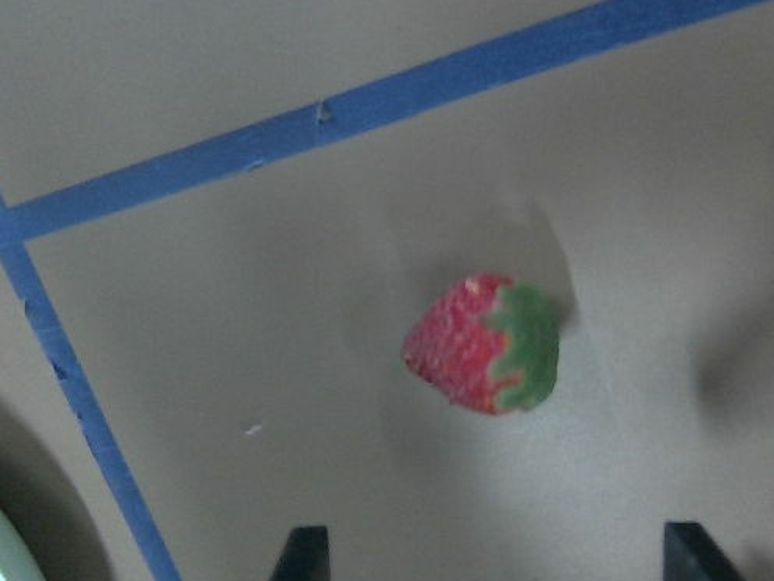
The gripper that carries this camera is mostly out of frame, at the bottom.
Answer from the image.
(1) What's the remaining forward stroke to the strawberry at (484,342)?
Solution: 1.0 centimeters
